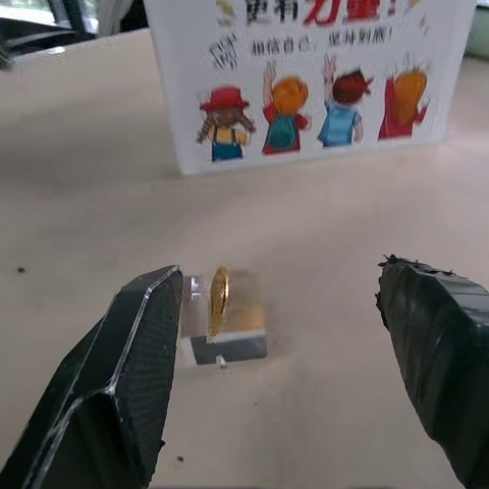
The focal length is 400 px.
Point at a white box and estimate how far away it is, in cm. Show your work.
Location: (315, 72)
Edge pixels: (163, 87), (453, 87)
Span in the image = 453 − 163 = 290 px
Physical span ≈ 15.9 cm
Depth = focal length × physical span ÷ span in the image = 400 × 15.9 ÷ 290 = 21.9 cm
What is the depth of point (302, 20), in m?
0.18
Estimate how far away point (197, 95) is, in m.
0.20
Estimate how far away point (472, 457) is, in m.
0.07
